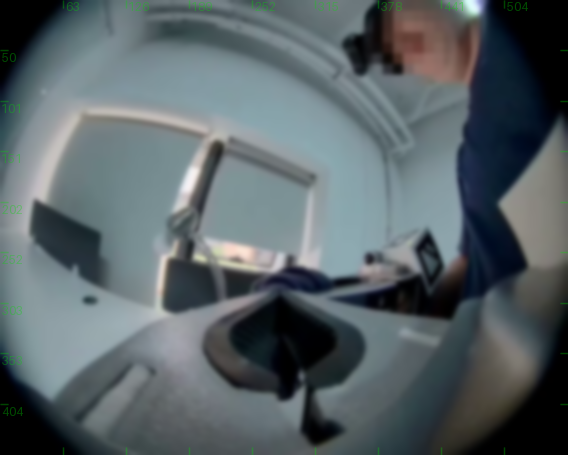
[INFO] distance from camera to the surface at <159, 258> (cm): 53.7
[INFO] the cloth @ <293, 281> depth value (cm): 12.8
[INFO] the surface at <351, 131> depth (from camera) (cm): 118.0
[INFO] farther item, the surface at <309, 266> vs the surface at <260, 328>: surface at <309, 266>
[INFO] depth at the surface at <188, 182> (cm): 71.7
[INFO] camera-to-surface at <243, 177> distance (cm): 81.9
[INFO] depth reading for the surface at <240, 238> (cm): 78.3
